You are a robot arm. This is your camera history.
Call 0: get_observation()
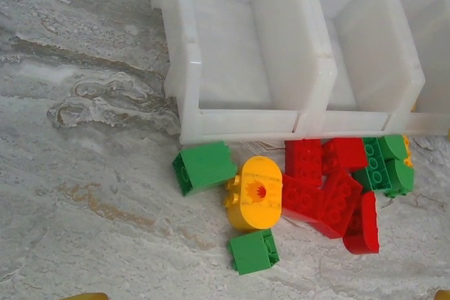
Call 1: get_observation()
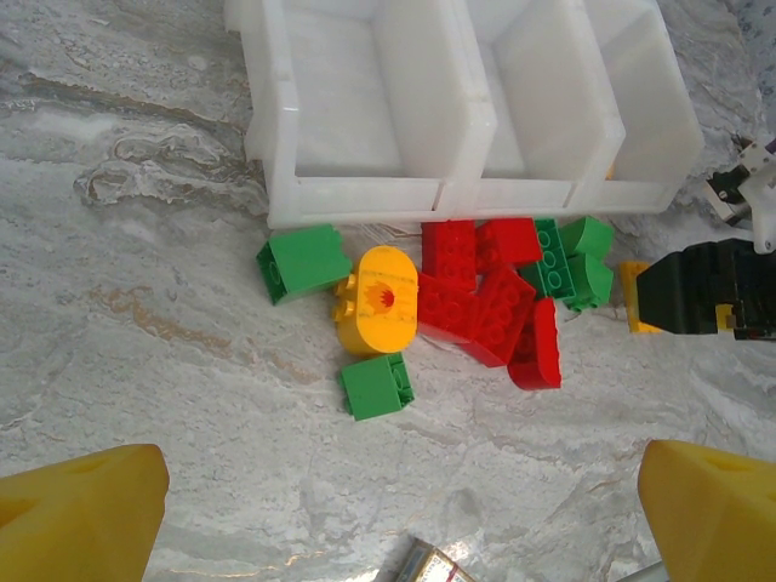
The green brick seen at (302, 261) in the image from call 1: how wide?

about 3.4 cm

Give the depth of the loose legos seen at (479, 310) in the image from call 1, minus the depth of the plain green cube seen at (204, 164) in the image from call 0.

6.1 cm

